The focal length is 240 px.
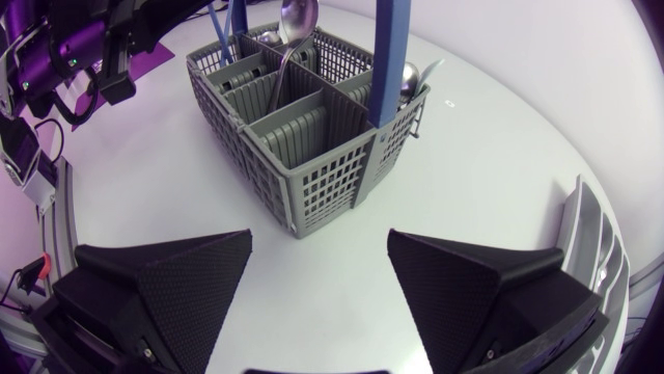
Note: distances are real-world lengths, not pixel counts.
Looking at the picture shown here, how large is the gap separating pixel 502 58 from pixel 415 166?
0.466 metres

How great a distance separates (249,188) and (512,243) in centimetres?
32.9

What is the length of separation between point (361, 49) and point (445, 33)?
47.8 cm

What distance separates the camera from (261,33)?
25.4 cm

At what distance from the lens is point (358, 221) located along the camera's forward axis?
236mm

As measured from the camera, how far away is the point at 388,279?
0.201m

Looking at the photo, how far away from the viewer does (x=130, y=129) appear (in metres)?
0.313

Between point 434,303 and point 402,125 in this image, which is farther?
point 402,125

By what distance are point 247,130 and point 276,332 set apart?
0.554 ft

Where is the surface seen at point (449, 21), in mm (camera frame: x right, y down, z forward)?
(337, -407, 459)

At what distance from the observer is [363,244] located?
222 millimetres

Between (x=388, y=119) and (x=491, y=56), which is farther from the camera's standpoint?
(x=491, y=56)

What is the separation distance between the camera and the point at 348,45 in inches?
9.00

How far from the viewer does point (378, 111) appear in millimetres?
138

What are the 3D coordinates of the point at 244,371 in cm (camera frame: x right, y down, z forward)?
(-6.9, 17.3, 14.6)

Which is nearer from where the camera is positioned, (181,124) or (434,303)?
(434,303)

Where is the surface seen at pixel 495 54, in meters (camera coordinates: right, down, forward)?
(0.441, -0.307, 0.422)

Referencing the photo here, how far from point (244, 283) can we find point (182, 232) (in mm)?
92

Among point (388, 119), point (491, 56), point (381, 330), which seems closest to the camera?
point (388, 119)

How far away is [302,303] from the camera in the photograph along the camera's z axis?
7.40 inches

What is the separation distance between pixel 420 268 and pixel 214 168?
26.0 centimetres

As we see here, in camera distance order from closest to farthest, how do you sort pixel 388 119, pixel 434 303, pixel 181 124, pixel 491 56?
pixel 434 303 → pixel 388 119 → pixel 181 124 → pixel 491 56

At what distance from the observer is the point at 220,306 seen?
0.070m
